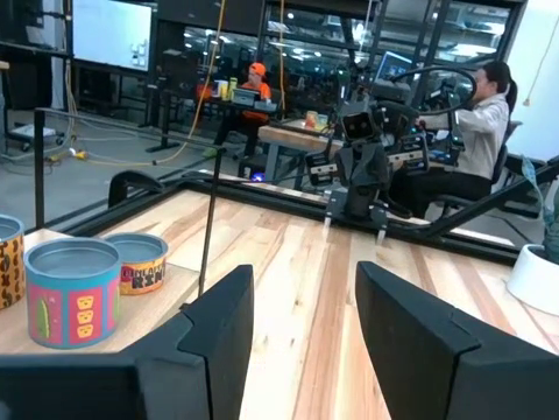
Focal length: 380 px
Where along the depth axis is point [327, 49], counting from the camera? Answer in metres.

about 3.333 m

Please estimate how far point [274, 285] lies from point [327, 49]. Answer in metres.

about 3.242 m

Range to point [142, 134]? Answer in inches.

about 166.4 in

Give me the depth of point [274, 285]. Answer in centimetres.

about 49.4 cm

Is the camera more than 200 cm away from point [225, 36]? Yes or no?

yes

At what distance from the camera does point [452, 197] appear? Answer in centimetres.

about 213.9 cm

